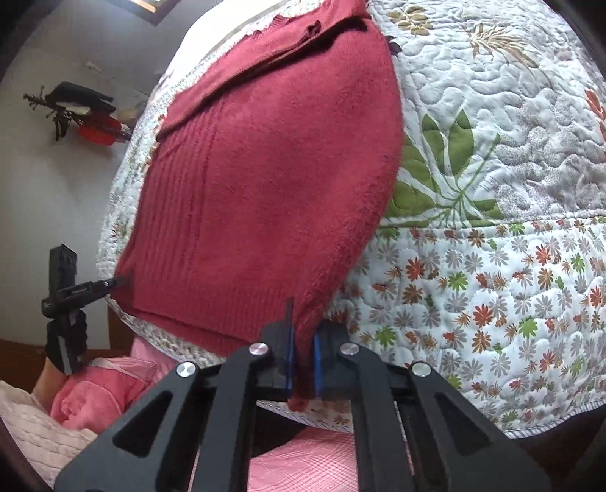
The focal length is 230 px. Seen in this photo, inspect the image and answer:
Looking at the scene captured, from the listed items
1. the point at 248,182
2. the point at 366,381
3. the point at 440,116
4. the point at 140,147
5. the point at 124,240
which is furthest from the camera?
the point at 140,147

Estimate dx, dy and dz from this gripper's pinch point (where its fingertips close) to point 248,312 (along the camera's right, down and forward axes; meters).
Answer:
(-0.048, 0.017, 0.058)

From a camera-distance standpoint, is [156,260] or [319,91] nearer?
[319,91]

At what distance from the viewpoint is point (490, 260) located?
0.374 ft

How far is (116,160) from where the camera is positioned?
5.503 ft

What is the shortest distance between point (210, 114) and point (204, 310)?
0.962ft

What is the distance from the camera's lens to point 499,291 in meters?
0.106

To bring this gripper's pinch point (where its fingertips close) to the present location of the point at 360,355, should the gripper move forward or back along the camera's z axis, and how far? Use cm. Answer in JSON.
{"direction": "back", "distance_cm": 5.3}

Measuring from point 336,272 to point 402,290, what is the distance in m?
0.054

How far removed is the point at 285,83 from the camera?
0.228 meters

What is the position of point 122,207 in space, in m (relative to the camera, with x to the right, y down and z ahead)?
(-0.518, -0.119, 0.510)

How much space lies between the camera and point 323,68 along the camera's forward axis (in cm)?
19.6

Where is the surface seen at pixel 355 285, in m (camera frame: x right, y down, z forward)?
(0.036, 0.026, 0.158)

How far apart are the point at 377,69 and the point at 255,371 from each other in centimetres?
22.8

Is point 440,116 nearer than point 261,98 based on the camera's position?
Yes

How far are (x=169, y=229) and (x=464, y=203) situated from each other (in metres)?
0.340

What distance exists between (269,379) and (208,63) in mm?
775

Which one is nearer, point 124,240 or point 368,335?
point 368,335

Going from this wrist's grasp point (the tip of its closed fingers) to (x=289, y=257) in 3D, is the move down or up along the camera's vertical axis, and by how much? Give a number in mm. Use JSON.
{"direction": "up", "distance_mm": 30}

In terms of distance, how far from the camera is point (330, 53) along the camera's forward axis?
0.638 feet

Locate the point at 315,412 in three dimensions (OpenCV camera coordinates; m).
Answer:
(0.010, 0.132, 0.155)

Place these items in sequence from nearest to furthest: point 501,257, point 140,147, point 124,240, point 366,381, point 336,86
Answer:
point 366,381
point 501,257
point 336,86
point 124,240
point 140,147

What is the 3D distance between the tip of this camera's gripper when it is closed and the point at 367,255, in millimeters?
62

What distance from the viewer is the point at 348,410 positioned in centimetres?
14.0

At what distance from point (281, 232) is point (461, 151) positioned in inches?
6.24

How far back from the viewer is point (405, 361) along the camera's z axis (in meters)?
0.127

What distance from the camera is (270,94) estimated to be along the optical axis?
237mm
